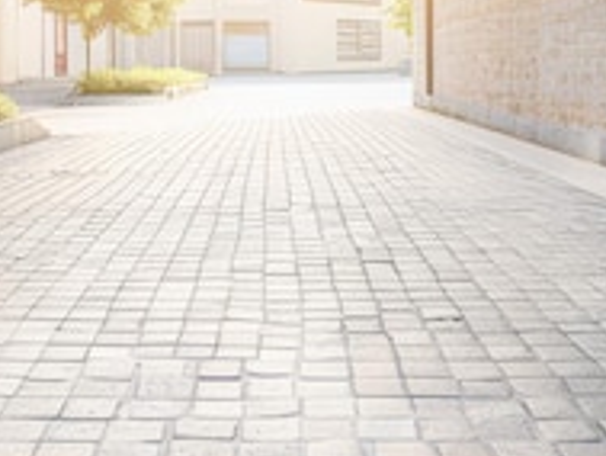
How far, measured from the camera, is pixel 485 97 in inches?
873

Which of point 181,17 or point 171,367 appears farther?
point 181,17

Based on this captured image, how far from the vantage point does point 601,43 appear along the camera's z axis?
1487cm

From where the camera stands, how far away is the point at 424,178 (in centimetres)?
1361

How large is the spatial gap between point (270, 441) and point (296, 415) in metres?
0.32

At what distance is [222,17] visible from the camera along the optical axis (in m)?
73.2

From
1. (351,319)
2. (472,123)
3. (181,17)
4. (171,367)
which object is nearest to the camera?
(171,367)

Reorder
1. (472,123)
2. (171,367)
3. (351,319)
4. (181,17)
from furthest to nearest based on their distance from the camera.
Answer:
(181,17) > (472,123) > (351,319) > (171,367)

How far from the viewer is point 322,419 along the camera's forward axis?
4.59 m

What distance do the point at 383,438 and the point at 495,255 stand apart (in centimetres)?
415

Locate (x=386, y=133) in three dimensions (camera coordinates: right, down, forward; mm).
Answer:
(1328, -1517, 21416)

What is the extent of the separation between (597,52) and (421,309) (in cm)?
918

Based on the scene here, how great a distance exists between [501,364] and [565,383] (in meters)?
0.37

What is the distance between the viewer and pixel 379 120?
2544 cm

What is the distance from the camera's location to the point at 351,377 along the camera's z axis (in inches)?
205

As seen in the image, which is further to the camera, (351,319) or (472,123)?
(472,123)

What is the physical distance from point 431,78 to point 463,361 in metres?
23.7

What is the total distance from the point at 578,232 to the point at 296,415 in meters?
5.15

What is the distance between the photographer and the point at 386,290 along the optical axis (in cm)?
713

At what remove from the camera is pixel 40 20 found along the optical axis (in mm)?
47074

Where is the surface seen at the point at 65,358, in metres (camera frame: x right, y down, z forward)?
(-0.98, 0.53, 5.50)

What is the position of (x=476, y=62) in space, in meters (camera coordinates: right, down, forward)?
(2.98, -2.85, 23.09)
